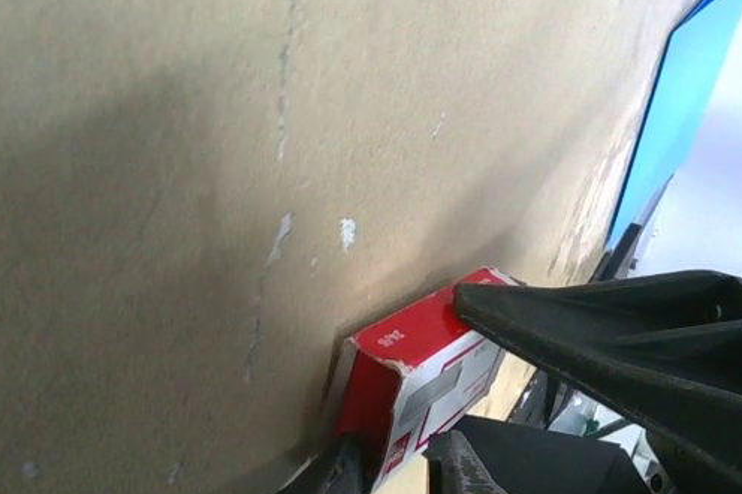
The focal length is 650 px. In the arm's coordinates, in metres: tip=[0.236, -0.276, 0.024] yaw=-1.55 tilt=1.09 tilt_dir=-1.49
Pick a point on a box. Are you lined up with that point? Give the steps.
Box: pixel (416, 364)
Going straight down, the gripper lands at: (395, 441)
Error right in the picture ≈ 0.008 m
Error up in the picture ≈ 0.020 m
Picture right, in the arm's axes = (cos(yaw), sin(yaw)) = (cos(-1.55), sin(-1.55)) = (0.021, -1.000)
Picture up, in the arm's axes = (-sin(yaw), cos(yaw)) = (1.000, 0.021)
Move = error right × picture right + error up × picture up = 0.008 × (0.021, -1.000) + 0.020 × (1.000, 0.021) = (0.020, -0.008) m
New position = tip + move = (0.236, -0.276) + (0.020, -0.008) = (0.256, -0.284) m
Length of the move = √(0.020² + (-0.008)²) = 0.022 m
Lined up (within 0.02 m)? 0.022 ≥ 0.02, so no
